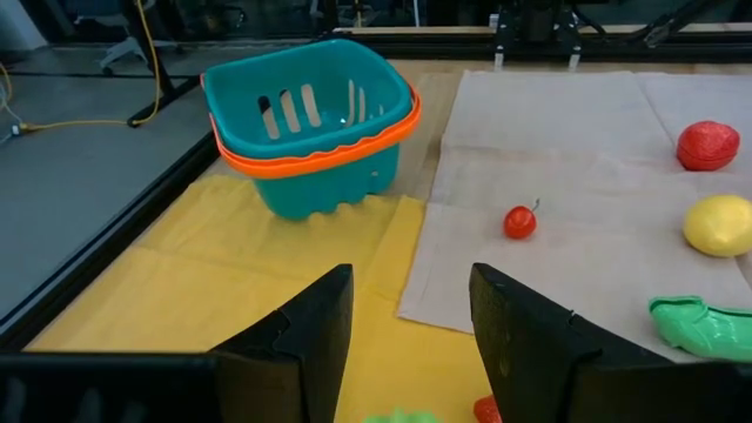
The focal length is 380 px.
Forward gap along the tool axis between gripper tips and the yellow lemon? Roughly is fine. Don't use digits.
fifteen centimetres
Would you need to slide right to line up with the yellow lemon?
yes
